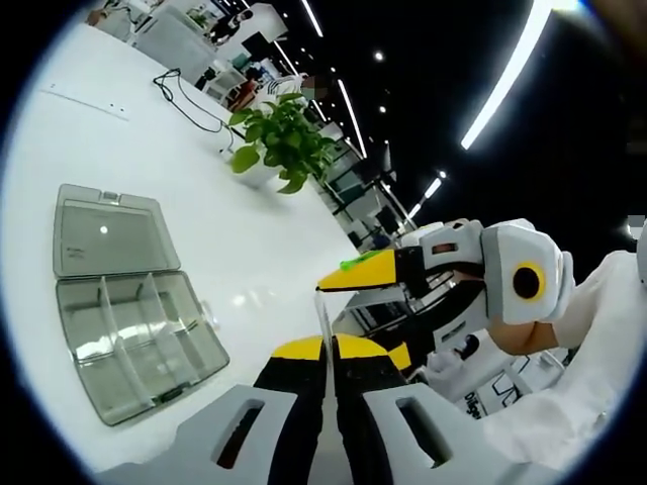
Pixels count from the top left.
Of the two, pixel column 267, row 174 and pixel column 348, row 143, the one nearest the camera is pixel column 267, row 174.
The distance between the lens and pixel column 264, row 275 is 42.2 cm.
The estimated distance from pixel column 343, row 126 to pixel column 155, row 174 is 592.3 cm.
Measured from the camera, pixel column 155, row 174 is 27.3 cm away.
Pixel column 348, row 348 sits 8.6 cm from the camera.
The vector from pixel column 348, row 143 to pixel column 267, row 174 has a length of 530.6 cm.
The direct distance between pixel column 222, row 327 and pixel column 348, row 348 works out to 23.6 cm.
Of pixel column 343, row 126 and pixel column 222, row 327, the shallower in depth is pixel column 222, row 327.
